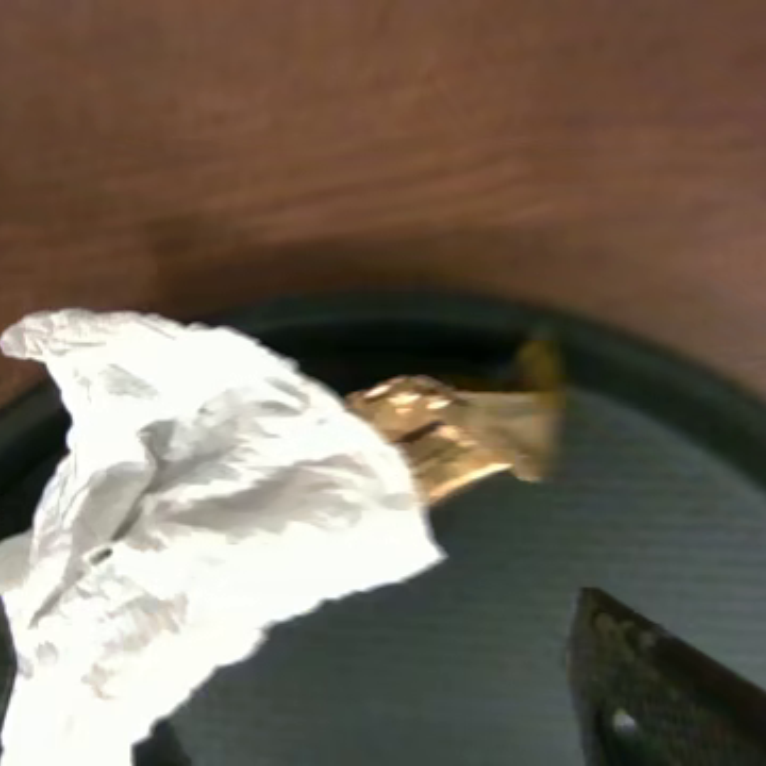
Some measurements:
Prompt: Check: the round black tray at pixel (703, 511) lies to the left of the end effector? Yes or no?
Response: no

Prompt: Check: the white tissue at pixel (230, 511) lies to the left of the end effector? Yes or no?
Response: yes

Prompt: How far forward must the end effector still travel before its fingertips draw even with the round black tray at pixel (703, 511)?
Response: 8.8cm from the fingertips.

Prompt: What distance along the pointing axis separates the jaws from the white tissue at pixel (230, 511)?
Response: 7.2cm ahead.

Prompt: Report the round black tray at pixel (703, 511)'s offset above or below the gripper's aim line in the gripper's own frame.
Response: Move 4.6cm down.

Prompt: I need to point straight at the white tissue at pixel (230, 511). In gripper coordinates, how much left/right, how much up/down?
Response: Shift 1.6cm left and 3.3cm down.

